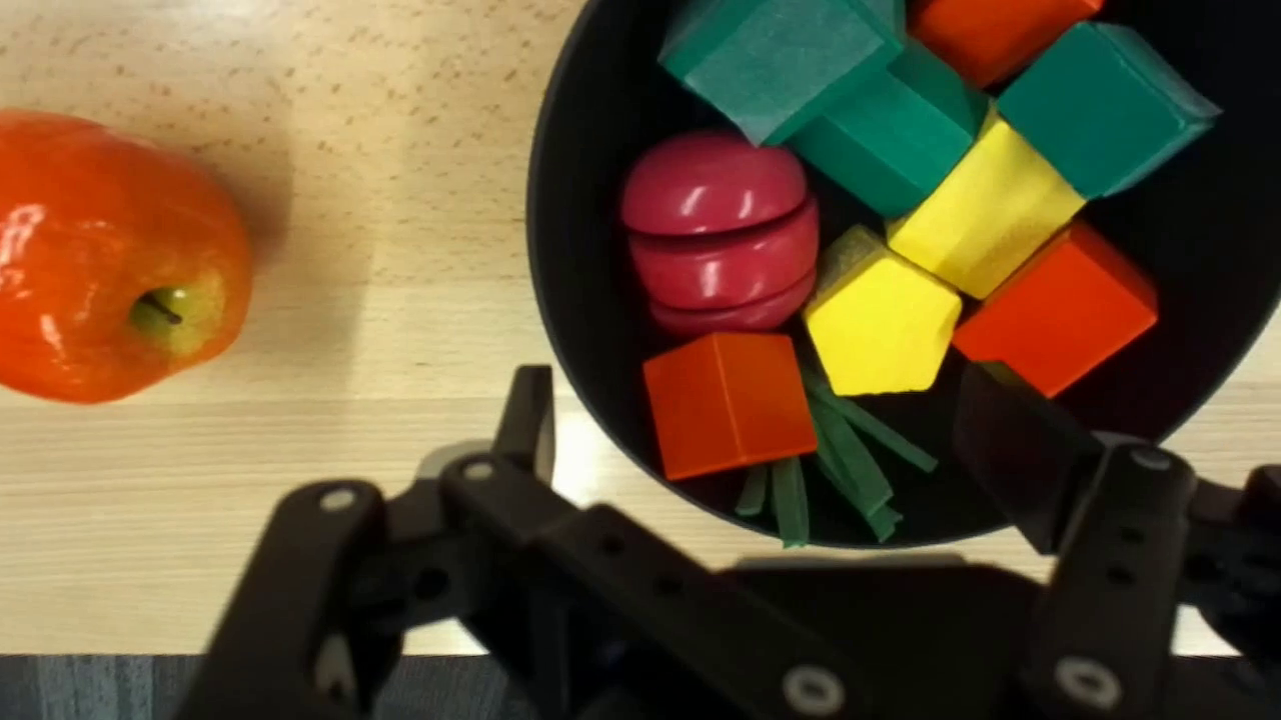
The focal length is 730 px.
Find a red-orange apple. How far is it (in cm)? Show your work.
Pixel: (110, 259)
Opposite edges: (127, 139), (127, 396)
Span in the image = 396 - 139 = 257 px
Real span ~ 6.9 cm
Depth = focal length * real span / span in the image = 730 * 6.9 / 257 = 19.6 cm
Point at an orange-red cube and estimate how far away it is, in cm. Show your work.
Pixel: (732, 406)
Opposite edges: (653, 417), (801, 385)
Span in the image = sqrt((801 - 653)**2 + (417 - 385)**2) = 151 px
Real span ~ 4.1 cm
Depth = focal length * real span / span in the image = 730 * 4.1 / 151 = 19.8 cm
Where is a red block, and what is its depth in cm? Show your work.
Pixel: (1061, 311)
Opposite edges: (1015, 274), (1098, 366)
Span in the image = sqrt((1098 - 1015)**2 + (366 - 274)**2) = 124 px
Real span ~ 3.2 cm
Depth = focal length * real span / span in the image = 730 * 3.2 / 124 = 18.8 cm
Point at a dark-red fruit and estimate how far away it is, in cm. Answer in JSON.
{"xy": [720, 222], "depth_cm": 18.3}
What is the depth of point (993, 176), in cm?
18.5
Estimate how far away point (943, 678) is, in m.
0.077
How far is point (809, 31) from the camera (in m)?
0.157
